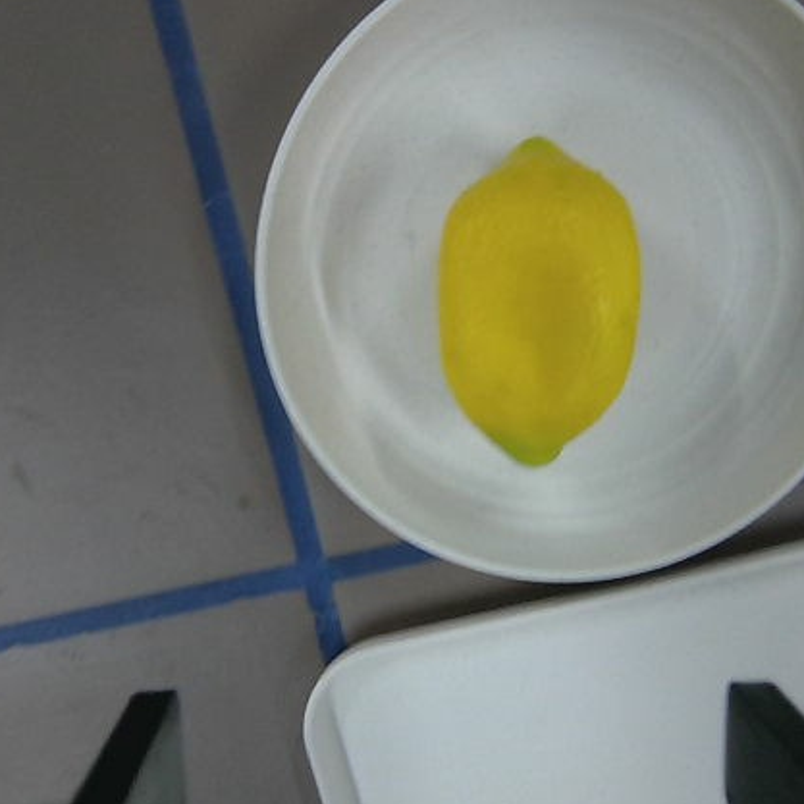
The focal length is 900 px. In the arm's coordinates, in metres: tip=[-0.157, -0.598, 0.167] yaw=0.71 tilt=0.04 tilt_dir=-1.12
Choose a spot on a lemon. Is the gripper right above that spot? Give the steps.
Lemon: at (538, 259)
Spot straight below the gripper: (422, 490)
Offset right in the image ≈ 0.030 m
Offset up in the image ≈ 0.077 m
Image right, in the arm's axes = (cos(yaw), sin(yaw)) = (cos(0.71), sin(0.71)) = (0.758, 0.652)
Image up, in the arm's axes = (-sin(yaw), cos(yaw)) = (-0.652, 0.758)
Move = offset right × image right + offset up × image up = 0.030 × (0.758, 0.652) + 0.077 × (-0.652, 0.758) = (-0.027, 0.078) m
Goal = tip + move = (-0.157, -0.598) + (-0.027, 0.078) = (-0.184, -0.520) m
Distance to move = √((-0.027)² + 0.078²) = 0.083 m
Lined up (within 0.02 m)? 0.083 ≥ 0.02, so no
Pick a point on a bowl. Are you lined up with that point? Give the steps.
Bowl: at (637, 47)
Spot straight below the gripper: (422, 490)
Offset right in the image ≈ 0.070 m
Offset up in the image ≈ 0.141 m
Image right, in the arm's axes = (cos(yaw), sin(yaw)) = (cos(0.71), sin(0.71)) = (0.758, 0.652)
Image up, in the arm's axes = (-sin(yaw), cos(yaw)) = (-0.652, 0.758)
Move = offset right × image right + offset up × image up = 0.070 × (0.758, 0.652) + 0.141 × (-0.652, 0.758) = (-0.039, 0.153) m
Goal = tip + move = (-0.157, -0.598) + (-0.039, 0.153) = (-0.196, -0.445) m
Distance to move = √((-0.039)² + 0.153²) = 0.158 m
Lined up (within 0.02 m)? 0.158 ≥ 0.02, so no
